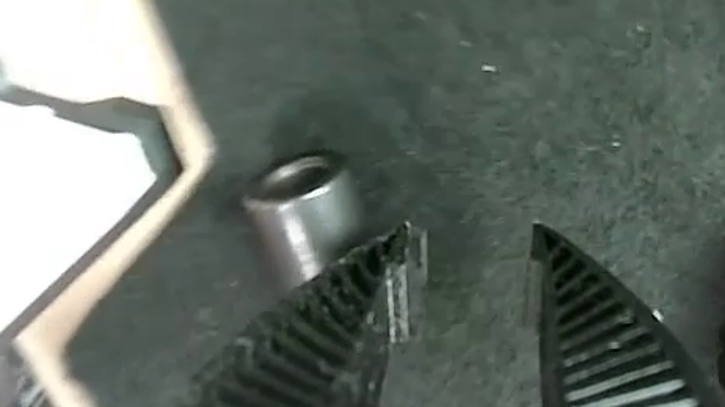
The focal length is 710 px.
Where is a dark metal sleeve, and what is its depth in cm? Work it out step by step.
Location: (305, 209)
Endpoints: (262, 238), (356, 194)
Size in the image = sqrt((356 - 262)^2 + (238 - 194)^2) = 104 px
Physical size ≈ 2.1 cm
Distance from the camera = focal length * physical size / size in the image = 710 * 2.1 / 104 = 14.3 cm
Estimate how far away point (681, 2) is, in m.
0.128
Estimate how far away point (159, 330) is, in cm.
15.6
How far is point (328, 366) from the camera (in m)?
0.096
